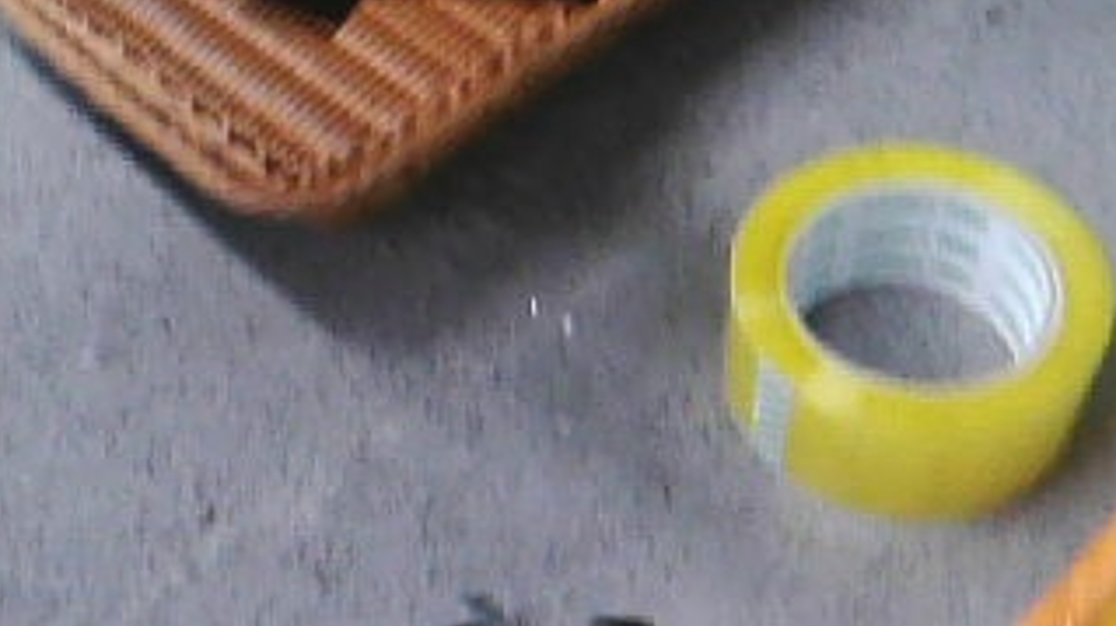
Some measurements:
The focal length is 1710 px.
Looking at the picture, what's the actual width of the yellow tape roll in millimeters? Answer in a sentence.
I'd estimate 106 mm.

